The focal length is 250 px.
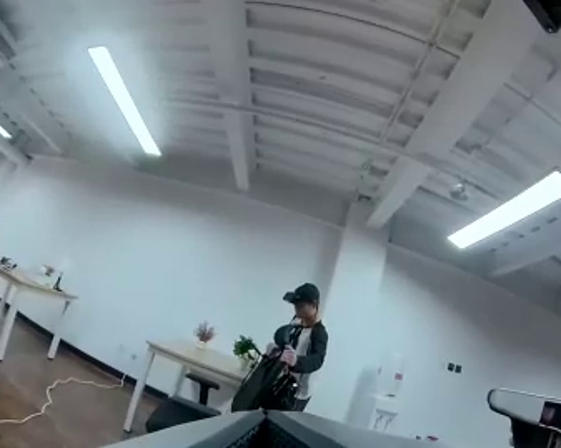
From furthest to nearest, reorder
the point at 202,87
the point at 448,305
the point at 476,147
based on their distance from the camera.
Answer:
the point at 448,305 → the point at 202,87 → the point at 476,147

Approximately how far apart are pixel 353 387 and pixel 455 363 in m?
1.405

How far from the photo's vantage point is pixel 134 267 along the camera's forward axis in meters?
2.720

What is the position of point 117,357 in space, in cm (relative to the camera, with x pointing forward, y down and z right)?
(227.9, 144.1, -187.5)

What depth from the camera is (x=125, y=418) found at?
4.703 feet

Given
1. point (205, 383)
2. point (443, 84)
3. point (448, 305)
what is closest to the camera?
point (205, 383)

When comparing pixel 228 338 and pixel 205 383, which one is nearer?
pixel 205 383

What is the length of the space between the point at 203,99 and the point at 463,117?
2.166 metres

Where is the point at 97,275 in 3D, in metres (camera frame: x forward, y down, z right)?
(2.656, 0.548, -2.267)

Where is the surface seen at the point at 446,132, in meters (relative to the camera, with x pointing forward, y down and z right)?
(1.561, -0.658, 1.108)

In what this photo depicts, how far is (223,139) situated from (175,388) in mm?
2807

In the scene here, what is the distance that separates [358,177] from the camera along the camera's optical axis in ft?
9.025

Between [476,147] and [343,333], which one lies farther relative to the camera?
[343,333]

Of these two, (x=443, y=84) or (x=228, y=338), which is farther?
(x=228, y=338)

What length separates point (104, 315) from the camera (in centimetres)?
246.5

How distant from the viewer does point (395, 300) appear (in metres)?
2.675

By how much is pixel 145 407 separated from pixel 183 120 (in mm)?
3019

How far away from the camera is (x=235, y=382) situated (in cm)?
141.3

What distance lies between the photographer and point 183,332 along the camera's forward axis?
244.5 centimetres

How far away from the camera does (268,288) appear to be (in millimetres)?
2684

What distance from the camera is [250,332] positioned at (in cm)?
248.2

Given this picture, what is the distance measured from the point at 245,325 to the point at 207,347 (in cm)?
46.8

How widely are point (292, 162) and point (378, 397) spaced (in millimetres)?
2582
